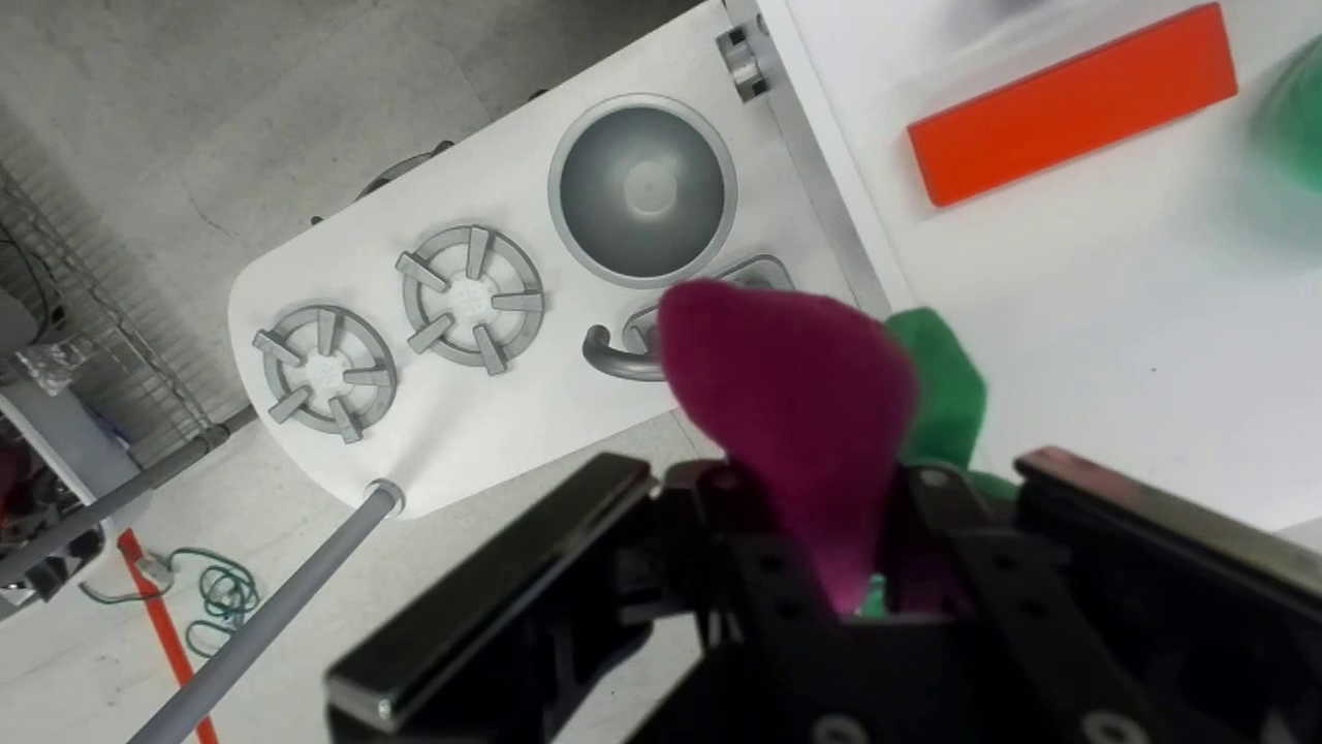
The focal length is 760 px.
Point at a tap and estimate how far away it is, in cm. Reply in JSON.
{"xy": [626, 363], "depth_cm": 53.8}
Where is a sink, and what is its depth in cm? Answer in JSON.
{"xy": [647, 192], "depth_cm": 68.4}
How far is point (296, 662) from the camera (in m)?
1.473
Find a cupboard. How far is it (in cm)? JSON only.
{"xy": [1116, 311], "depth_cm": 27.1}
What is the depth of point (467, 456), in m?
0.759
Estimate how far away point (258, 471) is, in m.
1.327
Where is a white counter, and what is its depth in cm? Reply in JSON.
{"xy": [526, 417], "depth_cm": 73.5}
